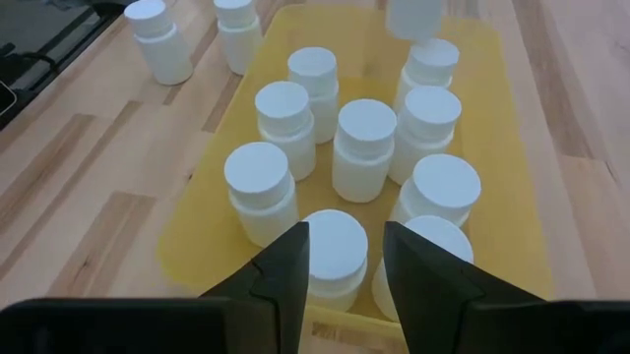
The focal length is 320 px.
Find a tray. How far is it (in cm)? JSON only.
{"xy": [513, 247], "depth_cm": 17.2}
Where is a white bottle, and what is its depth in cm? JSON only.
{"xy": [162, 44], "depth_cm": 29.3}
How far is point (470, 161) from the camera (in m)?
0.26
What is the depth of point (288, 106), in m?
0.20
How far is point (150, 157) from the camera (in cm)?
27.3
